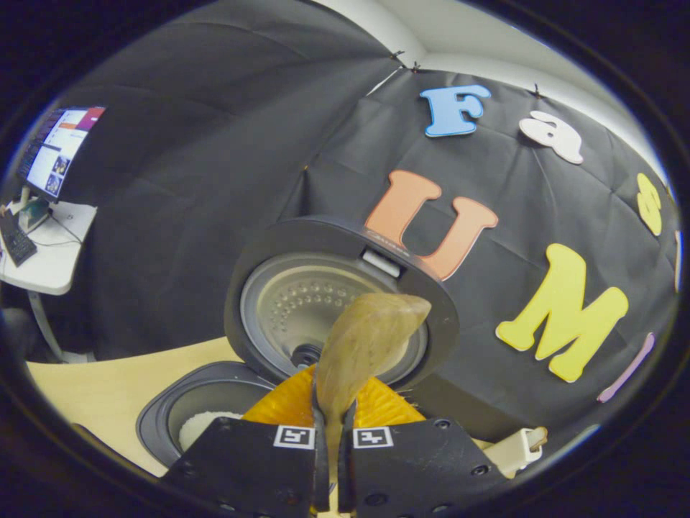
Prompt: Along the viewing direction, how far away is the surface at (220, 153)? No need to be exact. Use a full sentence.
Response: The depth of the surface at (220, 153) is 566 millimetres.

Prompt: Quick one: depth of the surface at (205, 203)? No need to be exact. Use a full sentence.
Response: From the lens, the surface at (205, 203) is about 622 millimetres away.

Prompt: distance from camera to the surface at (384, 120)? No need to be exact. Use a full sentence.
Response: The surface at (384, 120) has a depth from the camera of 706 millimetres.

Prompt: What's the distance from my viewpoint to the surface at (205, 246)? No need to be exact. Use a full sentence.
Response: The picture puts the surface at (205, 246) at a depth of 676 millimetres.

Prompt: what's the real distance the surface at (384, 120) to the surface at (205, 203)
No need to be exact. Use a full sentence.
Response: As the crow flies, the surface at (384, 120) to the surface at (205, 203) is 678 millimetres.

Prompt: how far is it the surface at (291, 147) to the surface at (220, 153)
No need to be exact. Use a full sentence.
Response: The direct distance between the surface at (291, 147) and the surface at (220, 153) works out to 223 millimetres.

